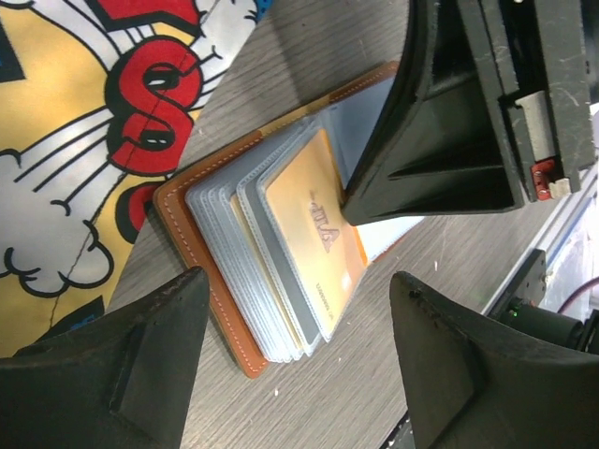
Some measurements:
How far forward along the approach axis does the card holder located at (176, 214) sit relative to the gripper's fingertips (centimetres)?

2.2 cm.

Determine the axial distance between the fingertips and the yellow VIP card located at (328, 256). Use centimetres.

3.0 cm.

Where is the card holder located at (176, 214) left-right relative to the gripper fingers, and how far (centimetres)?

4.7 cm left.

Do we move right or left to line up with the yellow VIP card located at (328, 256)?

Right.

